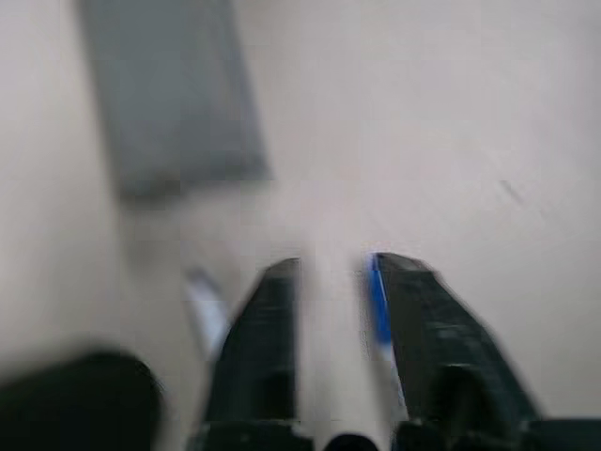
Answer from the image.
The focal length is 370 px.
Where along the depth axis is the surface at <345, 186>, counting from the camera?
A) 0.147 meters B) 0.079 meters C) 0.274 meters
A
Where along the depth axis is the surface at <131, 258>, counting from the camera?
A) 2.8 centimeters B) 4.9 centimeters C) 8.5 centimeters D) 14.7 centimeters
D
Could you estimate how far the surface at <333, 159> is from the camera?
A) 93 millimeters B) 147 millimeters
B
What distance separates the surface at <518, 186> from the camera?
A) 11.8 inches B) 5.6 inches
B
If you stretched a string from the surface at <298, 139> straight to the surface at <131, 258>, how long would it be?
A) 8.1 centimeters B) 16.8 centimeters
A
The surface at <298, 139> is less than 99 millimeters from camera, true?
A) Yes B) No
B
